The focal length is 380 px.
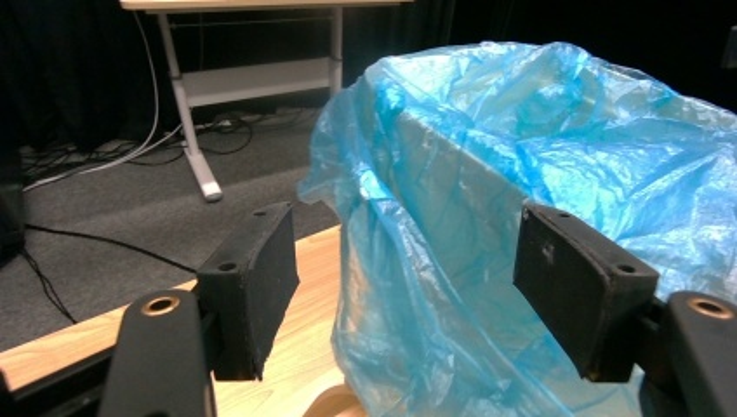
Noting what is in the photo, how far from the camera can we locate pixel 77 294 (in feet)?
3.75

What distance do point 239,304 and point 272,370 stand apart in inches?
13.81

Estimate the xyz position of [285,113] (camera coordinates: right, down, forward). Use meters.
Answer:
(-0.489, -0.559, 2.200)

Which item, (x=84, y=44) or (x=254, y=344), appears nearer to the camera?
(x=254, y=344)

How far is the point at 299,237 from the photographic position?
1418 millimetres

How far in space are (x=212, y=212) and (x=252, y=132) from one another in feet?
2.19

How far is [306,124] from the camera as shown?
212.3 centimetres

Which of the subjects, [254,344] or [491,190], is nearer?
[254,344]

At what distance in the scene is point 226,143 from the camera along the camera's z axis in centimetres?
189.5

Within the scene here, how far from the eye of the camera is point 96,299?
1133 millimetres

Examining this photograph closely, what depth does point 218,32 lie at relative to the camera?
173.0cm

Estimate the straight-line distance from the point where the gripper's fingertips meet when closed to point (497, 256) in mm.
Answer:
45

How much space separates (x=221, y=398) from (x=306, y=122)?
191.7 cm

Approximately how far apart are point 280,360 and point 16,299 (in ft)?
3.94

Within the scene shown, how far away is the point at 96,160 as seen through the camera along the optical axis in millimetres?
1676

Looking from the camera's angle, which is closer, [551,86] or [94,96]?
[551,86]

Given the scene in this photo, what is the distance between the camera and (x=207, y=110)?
6.535ft

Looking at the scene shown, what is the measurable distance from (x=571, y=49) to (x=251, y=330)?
28.1cm

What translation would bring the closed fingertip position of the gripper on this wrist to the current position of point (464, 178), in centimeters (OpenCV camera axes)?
(2.8, -2.0, 3.6)

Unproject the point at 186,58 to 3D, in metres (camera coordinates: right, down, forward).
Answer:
(-0.840, -0.696, 1.723)

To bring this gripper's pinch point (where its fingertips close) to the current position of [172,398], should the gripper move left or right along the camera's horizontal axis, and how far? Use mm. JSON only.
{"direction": "left", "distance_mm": 34}

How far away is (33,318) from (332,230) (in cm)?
108.0

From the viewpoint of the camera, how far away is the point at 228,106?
2048 millimetres

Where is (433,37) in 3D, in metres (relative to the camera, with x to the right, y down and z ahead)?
(0.408, -1.097, 2.394)

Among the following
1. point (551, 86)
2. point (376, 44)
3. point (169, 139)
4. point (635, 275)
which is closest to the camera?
point (635, 275)

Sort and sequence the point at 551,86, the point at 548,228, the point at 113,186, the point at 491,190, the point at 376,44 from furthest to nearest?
1. the point at 376,44
2. the point at 113,186
3. the point at 551,86
4. the point at 491,190
5. the point at 548,228

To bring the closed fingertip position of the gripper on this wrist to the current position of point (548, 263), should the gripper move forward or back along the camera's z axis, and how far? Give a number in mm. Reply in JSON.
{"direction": "back", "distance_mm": 28}
